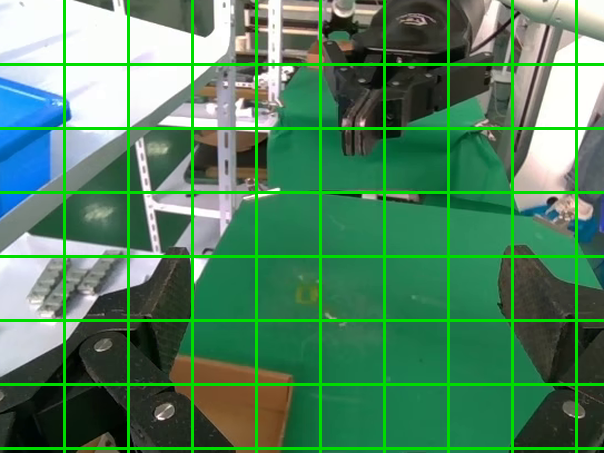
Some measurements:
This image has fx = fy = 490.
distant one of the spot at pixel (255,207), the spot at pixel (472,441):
spot at pixel (255,207)
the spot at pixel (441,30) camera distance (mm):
341
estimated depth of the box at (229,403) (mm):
536
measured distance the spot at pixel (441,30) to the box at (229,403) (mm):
427
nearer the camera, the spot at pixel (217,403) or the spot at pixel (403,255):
spot at pixel (217,403)
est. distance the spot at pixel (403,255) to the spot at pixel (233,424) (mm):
405
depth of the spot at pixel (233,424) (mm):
517
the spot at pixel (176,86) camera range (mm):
569
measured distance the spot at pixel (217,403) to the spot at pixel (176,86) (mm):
366
